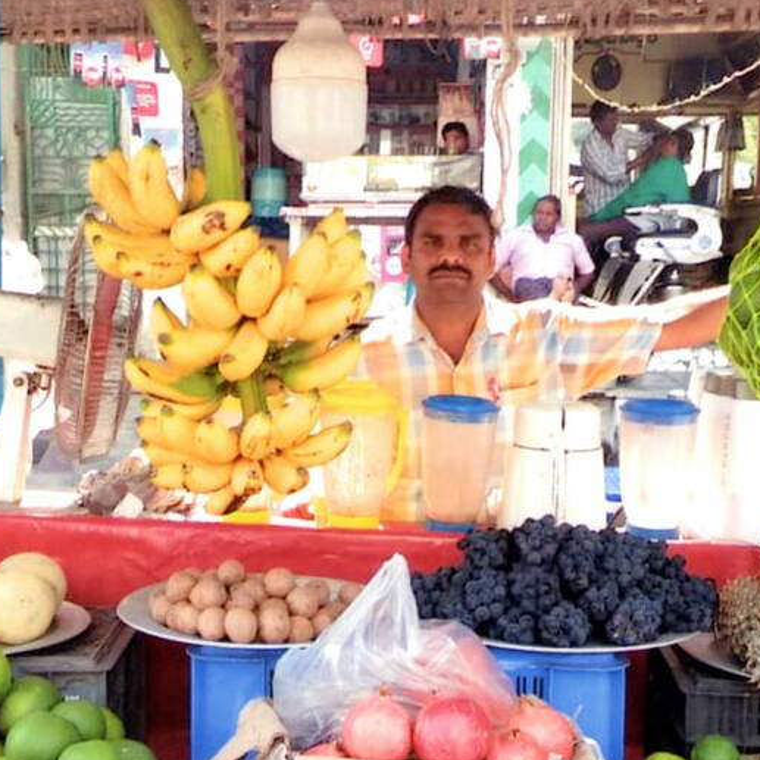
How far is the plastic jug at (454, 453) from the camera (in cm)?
259.8
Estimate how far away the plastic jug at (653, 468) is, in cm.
253.9
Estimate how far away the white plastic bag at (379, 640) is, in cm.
179.8
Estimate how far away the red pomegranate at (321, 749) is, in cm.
164.1
